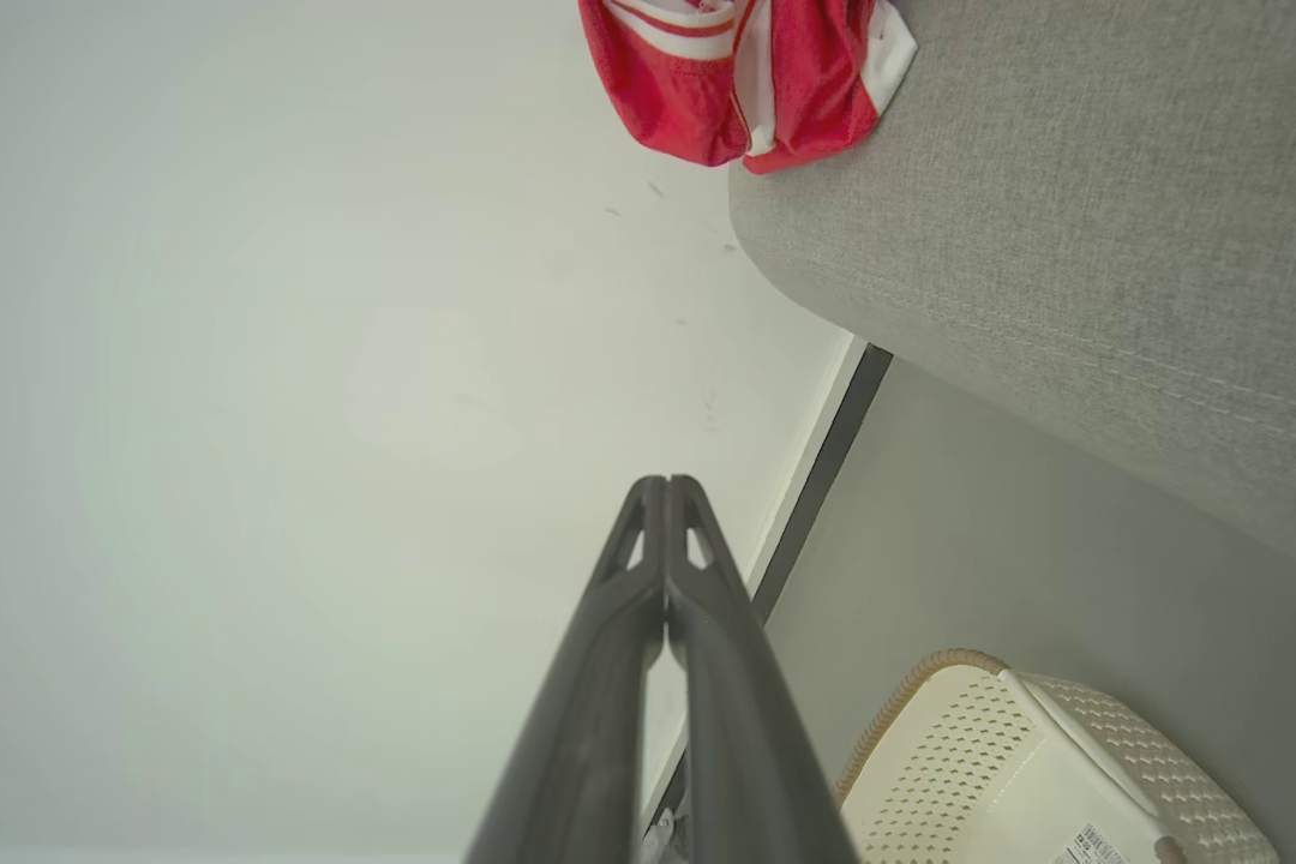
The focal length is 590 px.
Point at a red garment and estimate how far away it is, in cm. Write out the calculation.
Location: (755, 79)
Opposite edges: (605, 87), (897, 87)
Size in the image = 897 - 605 = 292 px
Actual size ~ 12.1 cm
Depth = focal length * actual size / size in the image = 590 * 12.1 / 292 = 24.4 cm
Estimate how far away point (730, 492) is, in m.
0.76
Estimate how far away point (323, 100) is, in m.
0.48
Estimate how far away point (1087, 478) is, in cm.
48.2
